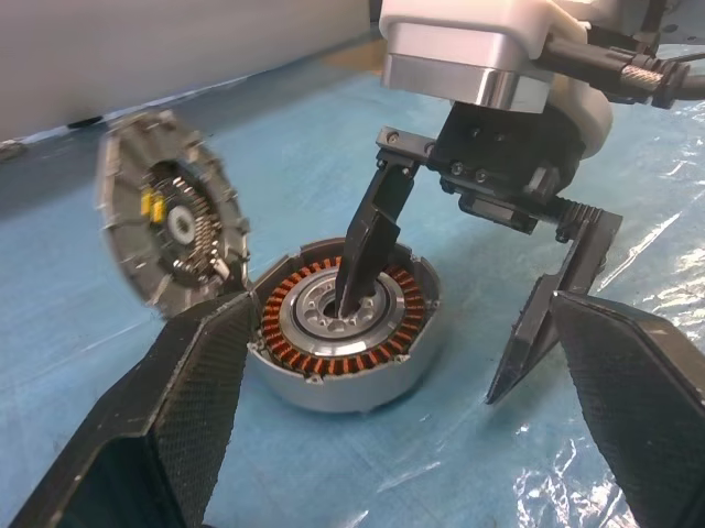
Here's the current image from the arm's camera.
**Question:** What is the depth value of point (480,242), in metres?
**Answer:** It's about 0.262 m away.

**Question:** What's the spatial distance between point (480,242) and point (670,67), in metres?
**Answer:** ~0.163 m

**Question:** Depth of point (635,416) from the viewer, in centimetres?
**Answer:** The depth is 7.4 cm.

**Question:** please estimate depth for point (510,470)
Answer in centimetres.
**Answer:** It's 15.5 cm away.

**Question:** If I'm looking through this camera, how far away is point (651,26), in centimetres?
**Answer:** I'd estimate 15.6 cm.

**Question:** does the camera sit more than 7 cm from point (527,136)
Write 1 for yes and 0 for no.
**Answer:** 1

